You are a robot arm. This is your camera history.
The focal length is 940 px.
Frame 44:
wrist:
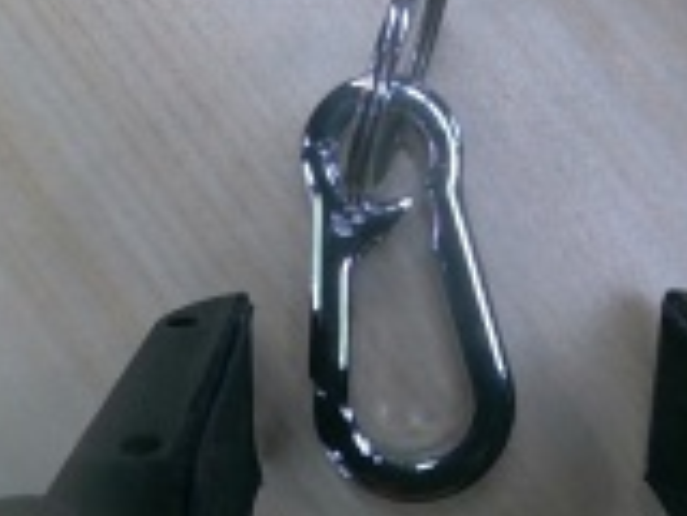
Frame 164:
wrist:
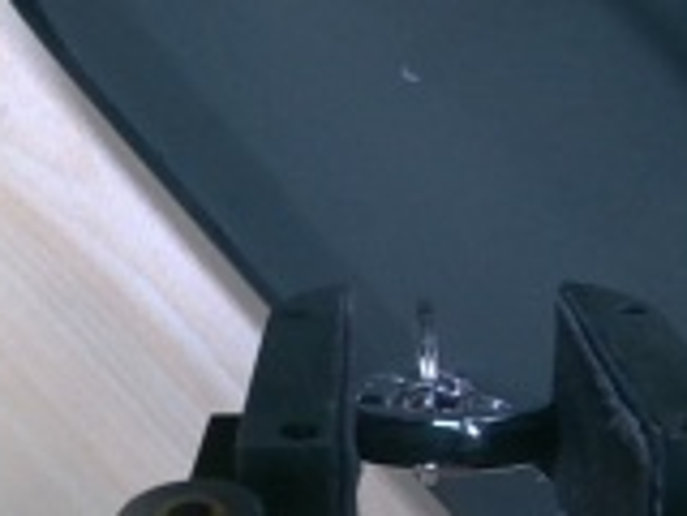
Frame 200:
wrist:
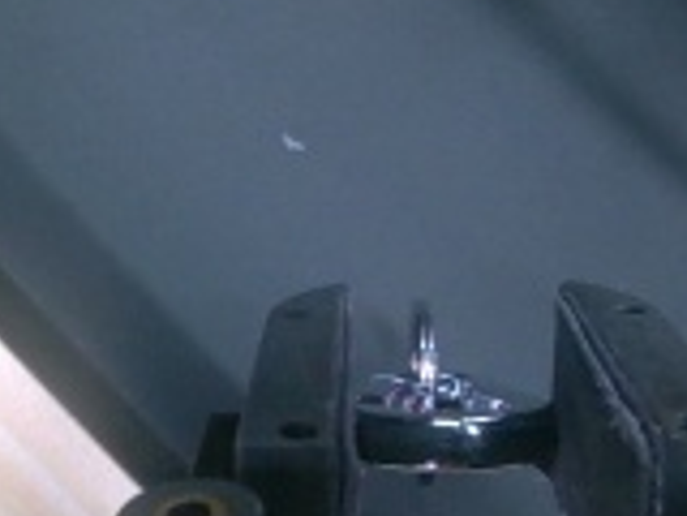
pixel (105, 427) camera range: 6.8 inches
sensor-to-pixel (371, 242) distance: 7.0 inches
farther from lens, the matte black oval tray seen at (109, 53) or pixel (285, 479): the matte black oval tray seen at (109, 53)
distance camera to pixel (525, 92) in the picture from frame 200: 7.2 inches
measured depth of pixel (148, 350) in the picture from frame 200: 6.9 inches
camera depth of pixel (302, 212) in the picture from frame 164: 8.5 inches
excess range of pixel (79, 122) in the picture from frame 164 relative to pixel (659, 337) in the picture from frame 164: 5.1 inches
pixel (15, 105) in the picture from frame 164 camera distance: 8.8 inches
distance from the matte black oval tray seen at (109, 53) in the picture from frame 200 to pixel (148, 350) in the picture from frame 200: 2.3 inches
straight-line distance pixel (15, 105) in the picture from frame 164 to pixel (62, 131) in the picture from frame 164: 0.5 inches
